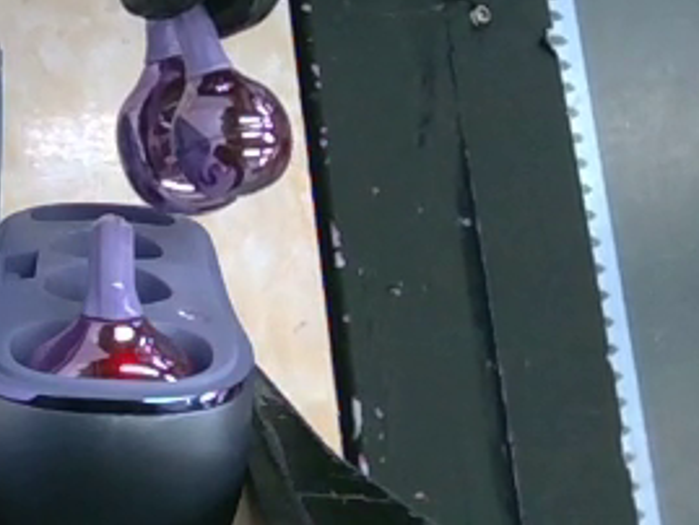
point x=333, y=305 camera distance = 435 mm
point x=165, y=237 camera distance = 122 mm
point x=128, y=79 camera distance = 408 mm
